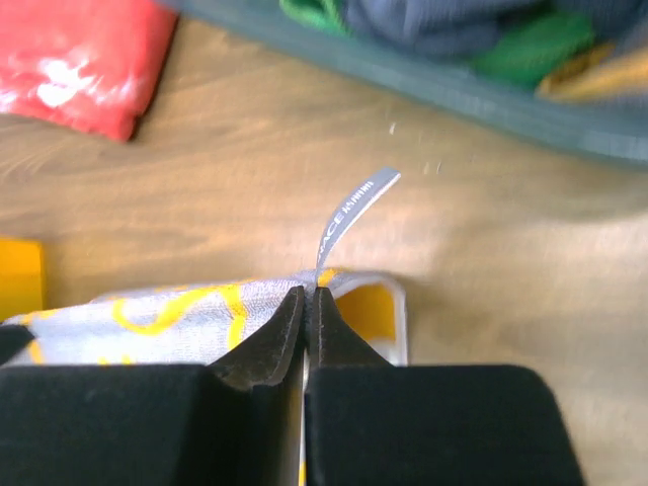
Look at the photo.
Does the TCP fall short of the red cloth at (82, 61) after 100 mm along its heading?
=> Yes
Am I to the right of the red cloth at (82, 61), meaning I should slide left?
=> Yes
How far forward until the jaws are level with the green towel at (534, 48) in mm?
=> 102
Would you say the green towel at (534, 48) is left or right of the gripper?
=> right
